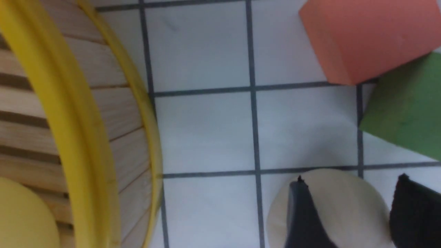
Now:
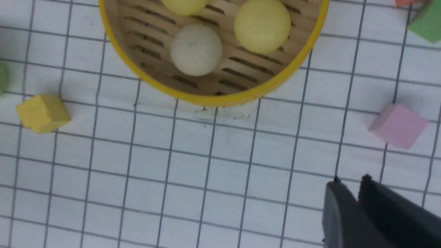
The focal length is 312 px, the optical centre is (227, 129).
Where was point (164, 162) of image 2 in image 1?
out of view
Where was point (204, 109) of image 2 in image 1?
out of view
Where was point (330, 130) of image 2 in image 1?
out of view
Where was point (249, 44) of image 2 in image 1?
out of view
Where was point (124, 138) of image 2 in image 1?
out of view
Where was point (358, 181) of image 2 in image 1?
out of view
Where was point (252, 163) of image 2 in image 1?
out of view
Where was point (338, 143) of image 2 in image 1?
out of view
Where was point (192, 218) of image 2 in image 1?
out of view
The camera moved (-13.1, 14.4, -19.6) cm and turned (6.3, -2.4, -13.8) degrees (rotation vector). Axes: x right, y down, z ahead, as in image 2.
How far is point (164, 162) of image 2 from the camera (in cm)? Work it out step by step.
Match in image 1: out of view, so can't triangulate
Depth ≈ 38.6 cm
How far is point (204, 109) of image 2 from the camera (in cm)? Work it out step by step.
Match in image 1: out of view, so can't triangulate
Depth ≈ 37.1 cm
